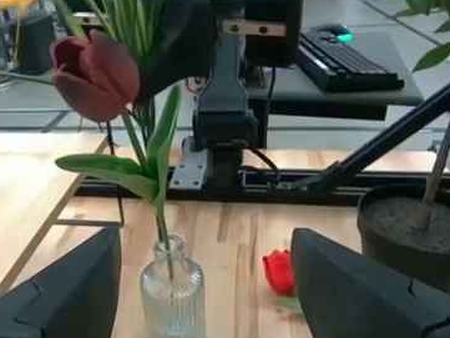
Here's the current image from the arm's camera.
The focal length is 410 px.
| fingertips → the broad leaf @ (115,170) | 150 mm |
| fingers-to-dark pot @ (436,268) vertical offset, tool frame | Down 153 mm |
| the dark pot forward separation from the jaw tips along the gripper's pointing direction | 224 mm |
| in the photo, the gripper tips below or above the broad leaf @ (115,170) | Below |
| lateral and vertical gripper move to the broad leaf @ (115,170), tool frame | Left 45 mm; down 28 mm |
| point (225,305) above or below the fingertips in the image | Below |
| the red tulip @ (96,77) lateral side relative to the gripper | Left |
